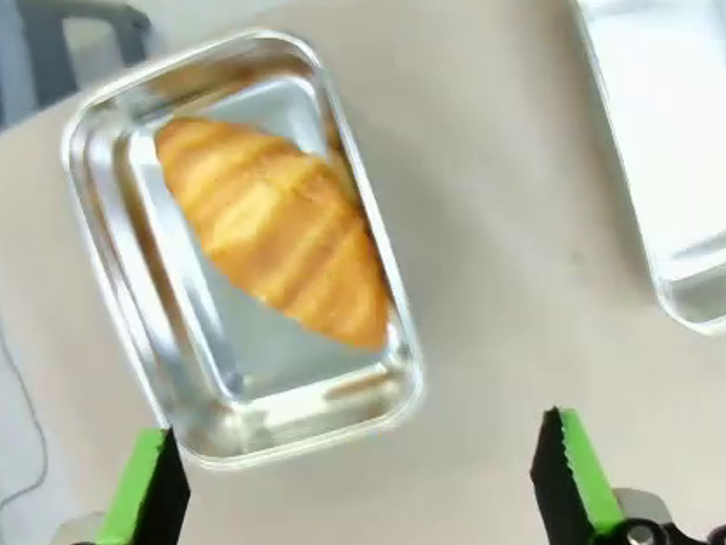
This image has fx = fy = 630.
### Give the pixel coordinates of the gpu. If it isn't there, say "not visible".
not visible

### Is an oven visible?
No

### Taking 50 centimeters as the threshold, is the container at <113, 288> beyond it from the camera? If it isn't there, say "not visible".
No

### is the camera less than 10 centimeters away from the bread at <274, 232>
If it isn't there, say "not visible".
No

